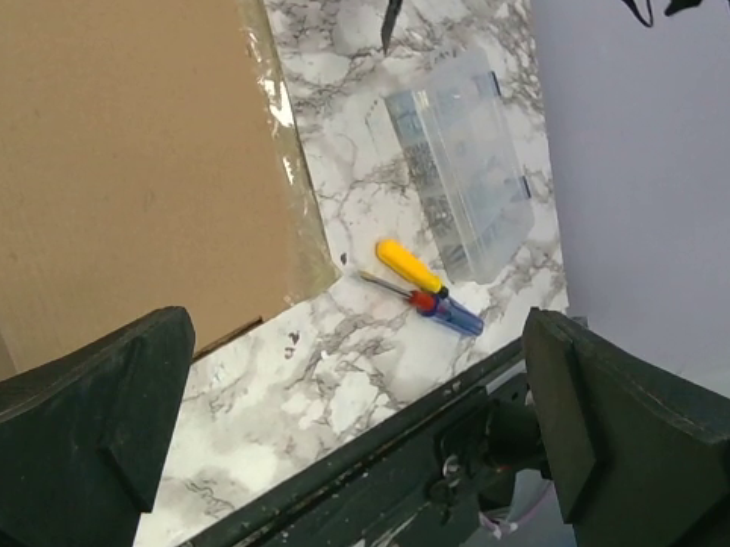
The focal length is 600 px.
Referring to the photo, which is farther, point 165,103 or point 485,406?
point 485,406

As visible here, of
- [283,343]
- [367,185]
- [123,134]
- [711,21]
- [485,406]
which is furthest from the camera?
[711,21]

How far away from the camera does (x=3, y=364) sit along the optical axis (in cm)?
23.4

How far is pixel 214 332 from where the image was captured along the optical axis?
30.0 cm

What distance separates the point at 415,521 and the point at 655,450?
1.583 feet

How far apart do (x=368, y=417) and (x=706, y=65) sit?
0.59 metres

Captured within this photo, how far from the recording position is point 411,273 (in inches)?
20.44

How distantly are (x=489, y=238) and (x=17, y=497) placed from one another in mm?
514

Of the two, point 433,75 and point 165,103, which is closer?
point 165,103

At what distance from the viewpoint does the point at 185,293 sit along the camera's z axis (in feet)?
0.94

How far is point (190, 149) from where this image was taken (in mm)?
291

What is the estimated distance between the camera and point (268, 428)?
1.329ft

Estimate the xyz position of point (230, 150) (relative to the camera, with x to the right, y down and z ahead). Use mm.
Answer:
(-70, -64, 310)

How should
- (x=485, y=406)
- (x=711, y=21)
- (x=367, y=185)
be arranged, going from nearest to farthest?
(x=367, y=185) → (x=485, y=406) → (x=711, y=21)

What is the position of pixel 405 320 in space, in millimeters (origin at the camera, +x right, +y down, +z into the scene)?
(36, 41, 531)

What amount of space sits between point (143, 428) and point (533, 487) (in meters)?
0.67

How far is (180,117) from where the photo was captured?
288 millimetres

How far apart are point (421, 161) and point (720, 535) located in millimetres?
481

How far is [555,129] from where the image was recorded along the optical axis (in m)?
0.82

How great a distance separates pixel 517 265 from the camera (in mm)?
710

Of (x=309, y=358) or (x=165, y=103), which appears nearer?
(x=165, y=103)

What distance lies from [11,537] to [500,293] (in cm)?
62.4

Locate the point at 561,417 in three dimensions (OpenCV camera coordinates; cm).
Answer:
(4.1, 3.0, 12.4)
